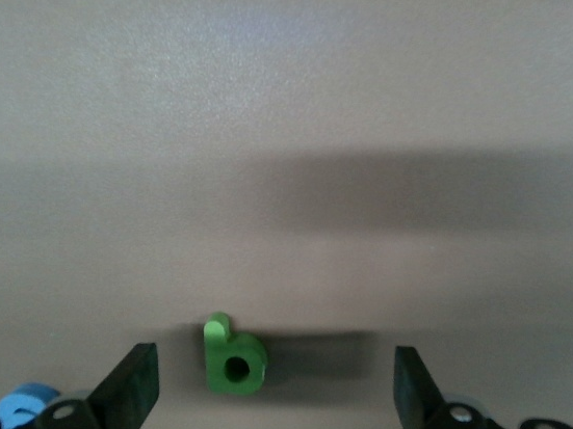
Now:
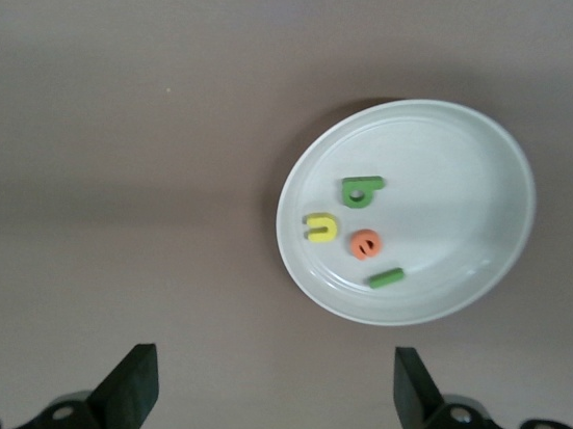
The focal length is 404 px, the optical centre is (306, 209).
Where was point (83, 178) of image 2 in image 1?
[546, 369]
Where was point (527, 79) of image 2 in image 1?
out of view
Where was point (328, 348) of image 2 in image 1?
out of view
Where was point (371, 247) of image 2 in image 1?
out of view
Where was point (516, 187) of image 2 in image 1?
out of view
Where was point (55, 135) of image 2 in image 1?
[513, 288]
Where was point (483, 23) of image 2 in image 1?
out of view
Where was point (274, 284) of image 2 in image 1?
out of view
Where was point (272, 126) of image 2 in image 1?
out of view
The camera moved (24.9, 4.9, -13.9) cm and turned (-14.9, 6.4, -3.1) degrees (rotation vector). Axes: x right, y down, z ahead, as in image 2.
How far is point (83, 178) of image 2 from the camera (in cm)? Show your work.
Same point in image 1: (546, 369)
Lens distortion: small
With the camera's turn undone = (546, 369) rotated by (14.9, -6.4, 3.1) degrees = (470, 261)
Disparity in x = 470 − 83 = 387 px
Pixels from centre = 470 − 306 = 164 px
Depth = (focal length × move right − pixels from centre × move ahead) ÷ disparity = (404 × 24.9 − 164 × (-13.9)) ÷ 387 = (10059.6 − (-2279.6)) ÷ 387 = 12339.2 ÷ 387 = 31.9 cm
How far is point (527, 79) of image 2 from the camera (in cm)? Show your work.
Same point in image 1: out of view, so can't triangulate
Depth ≈ 28.8 cm
